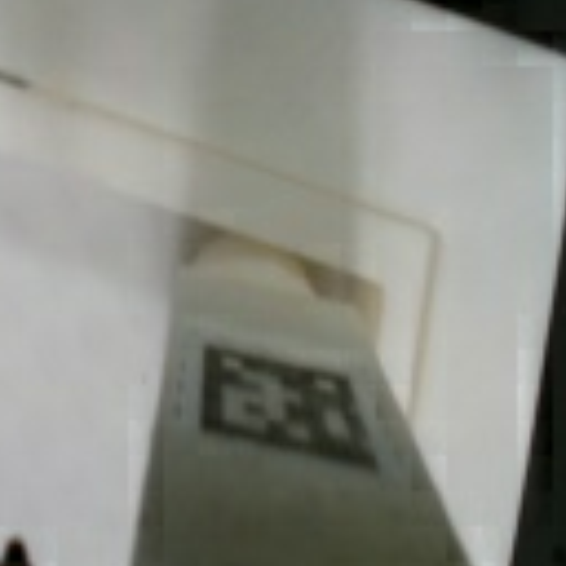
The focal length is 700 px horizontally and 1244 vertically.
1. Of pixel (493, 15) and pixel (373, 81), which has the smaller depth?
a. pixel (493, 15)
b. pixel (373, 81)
b.
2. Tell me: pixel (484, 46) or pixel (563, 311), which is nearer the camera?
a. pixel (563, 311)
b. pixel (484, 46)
b.
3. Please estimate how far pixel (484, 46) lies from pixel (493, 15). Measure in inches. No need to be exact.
1 inch
